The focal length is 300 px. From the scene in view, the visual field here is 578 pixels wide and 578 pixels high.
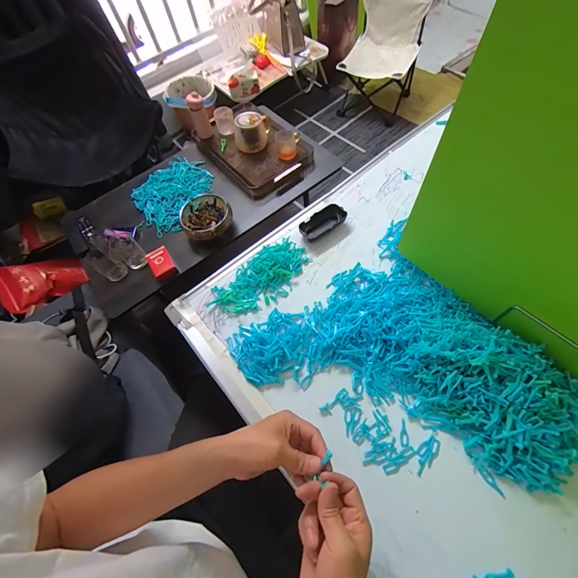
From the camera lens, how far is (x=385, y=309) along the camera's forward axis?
54.1 cm

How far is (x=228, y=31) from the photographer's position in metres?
1.505

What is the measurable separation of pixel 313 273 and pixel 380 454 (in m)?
0.338

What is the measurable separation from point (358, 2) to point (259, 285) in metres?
1.794

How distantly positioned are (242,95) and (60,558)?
5.309 ft

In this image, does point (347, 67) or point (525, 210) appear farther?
point (347, 67)

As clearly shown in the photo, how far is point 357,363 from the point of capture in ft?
1.698

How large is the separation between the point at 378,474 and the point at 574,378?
1.077ft

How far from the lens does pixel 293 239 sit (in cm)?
67.1

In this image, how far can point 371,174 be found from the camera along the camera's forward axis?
2.455 feet

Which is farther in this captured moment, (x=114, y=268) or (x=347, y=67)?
(x=347, y=67)

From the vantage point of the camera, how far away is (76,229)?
35.64 inches

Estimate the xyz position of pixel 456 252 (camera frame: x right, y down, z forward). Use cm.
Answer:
(31.0, -6.7, 55.9)

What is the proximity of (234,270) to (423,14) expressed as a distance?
160.5 cm

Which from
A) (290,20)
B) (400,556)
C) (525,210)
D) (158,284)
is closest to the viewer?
(400,556)

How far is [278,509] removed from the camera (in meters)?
0.514

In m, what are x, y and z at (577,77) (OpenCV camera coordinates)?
(0.423, -0.310, 0.442)

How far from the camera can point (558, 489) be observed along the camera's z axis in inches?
15.95

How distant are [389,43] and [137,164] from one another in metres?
1.376

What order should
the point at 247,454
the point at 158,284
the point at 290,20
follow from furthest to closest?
1. the point at 290,20
2. the point at 158,284
3. the point at 247,454

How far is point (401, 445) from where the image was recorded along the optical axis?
0.456 m

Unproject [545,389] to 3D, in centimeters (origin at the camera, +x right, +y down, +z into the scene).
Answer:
(35.5, 13.9, 41.7)

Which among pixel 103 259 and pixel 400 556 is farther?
pixel 103 259
